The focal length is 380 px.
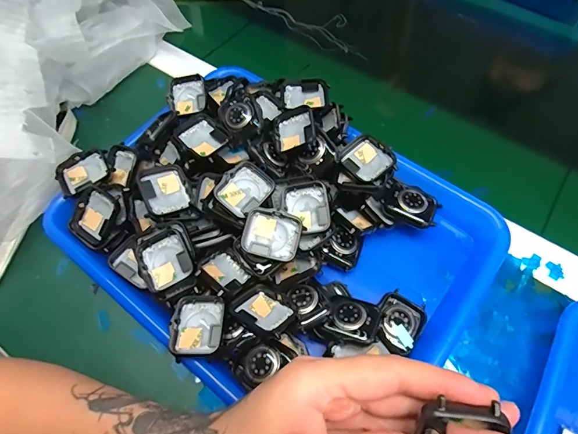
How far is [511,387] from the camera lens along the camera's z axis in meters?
0.278

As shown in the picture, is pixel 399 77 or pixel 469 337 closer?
pixel 469 337

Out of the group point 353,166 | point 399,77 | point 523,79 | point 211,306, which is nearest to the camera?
point 211,306

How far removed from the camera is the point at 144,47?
17.45 inches

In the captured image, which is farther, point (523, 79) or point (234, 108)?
point (523, 79)

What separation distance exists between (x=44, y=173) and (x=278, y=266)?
0.213 m

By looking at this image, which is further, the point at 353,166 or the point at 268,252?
the point at 353,166

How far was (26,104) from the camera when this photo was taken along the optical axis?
11.59 inches

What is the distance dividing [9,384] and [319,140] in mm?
280

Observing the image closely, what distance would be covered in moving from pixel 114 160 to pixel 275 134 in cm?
15.0

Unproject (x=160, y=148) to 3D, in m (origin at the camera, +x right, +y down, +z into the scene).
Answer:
(-0.117, -0.063, 0.346)

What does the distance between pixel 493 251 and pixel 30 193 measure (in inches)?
15.18

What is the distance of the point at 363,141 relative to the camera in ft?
1.081

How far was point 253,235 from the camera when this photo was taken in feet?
0.958

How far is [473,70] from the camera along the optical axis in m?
0.950

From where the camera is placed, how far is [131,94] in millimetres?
436

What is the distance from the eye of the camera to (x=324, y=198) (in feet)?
0.993

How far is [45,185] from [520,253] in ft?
1.359

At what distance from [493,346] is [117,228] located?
31.7 centimetres

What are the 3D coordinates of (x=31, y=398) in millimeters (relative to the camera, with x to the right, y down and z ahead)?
(-155, 109, 228)

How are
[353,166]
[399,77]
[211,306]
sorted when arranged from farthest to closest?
[399,77] > [353,166] > [211,306]

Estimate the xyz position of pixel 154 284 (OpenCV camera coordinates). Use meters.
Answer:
(-0.100, 0.050, 0.282)

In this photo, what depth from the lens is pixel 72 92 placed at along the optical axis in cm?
40.1
